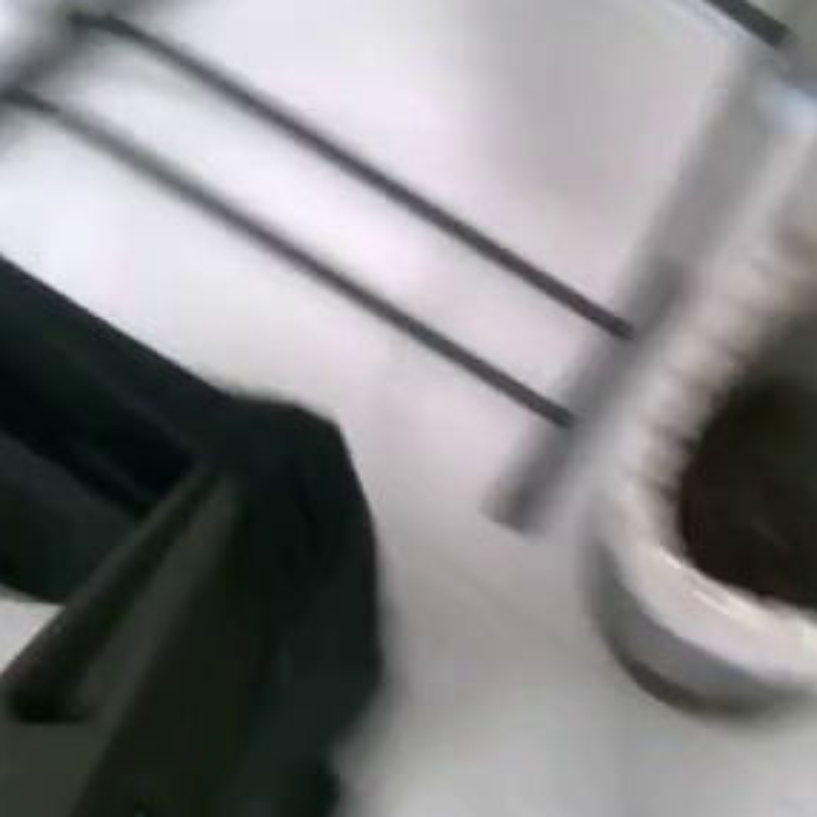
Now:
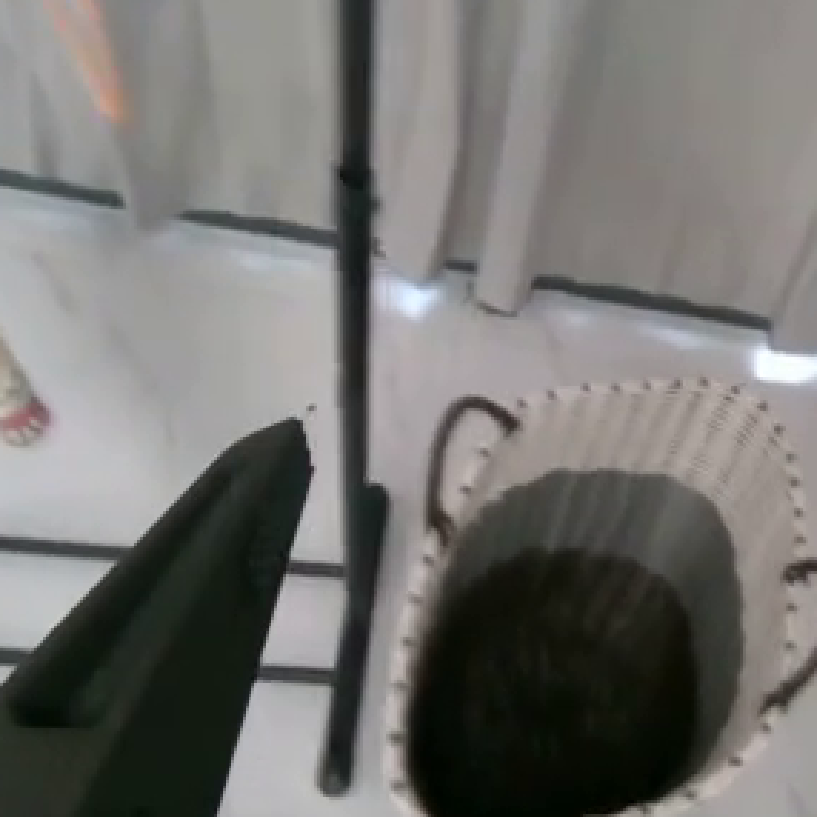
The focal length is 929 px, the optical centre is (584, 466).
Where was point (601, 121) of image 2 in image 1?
out of view
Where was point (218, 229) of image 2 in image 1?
out of view
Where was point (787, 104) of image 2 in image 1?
out of view
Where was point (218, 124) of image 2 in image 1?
out of view
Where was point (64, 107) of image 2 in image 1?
out of view
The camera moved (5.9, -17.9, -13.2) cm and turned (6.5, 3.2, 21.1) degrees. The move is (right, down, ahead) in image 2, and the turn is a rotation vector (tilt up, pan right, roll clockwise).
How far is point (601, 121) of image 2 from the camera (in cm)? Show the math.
In image 1: out of view, so can't triangulate
Depth ≈ 124.6 cm
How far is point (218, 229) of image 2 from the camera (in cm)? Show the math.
In image 1: out of view, so can't triangulate
Depth ≈ 141.0 cm
